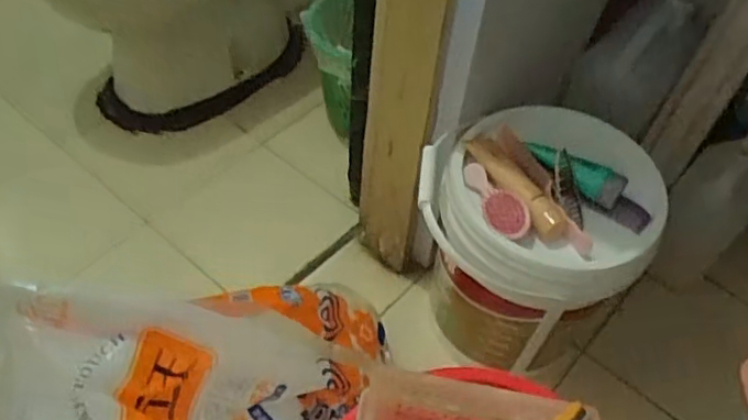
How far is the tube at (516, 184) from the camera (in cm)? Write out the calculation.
Opposite edges: (475, 138), (561, 237)
Actual size across the view ≈ 17.9 cm
Size in the image = √((561 - 475)² + (237 - 138)²) = 131 px
Focal length ≈ 670 px
Distance from the camera = focal length × actual size / size in the image = 670 × 17.9 / 131 = 91.5 cm
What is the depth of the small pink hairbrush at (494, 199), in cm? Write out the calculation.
Opposite edges: (463, 169), (530, 228)
Actual size across the view ≈ 12.1 cm
Size in the image = √((530 - 463)² + (228 - 169)²) = 89 px
Distance from the camera = focal length × actual size / size in the image = 670 × 12.1 / 89 = 91.1 cm
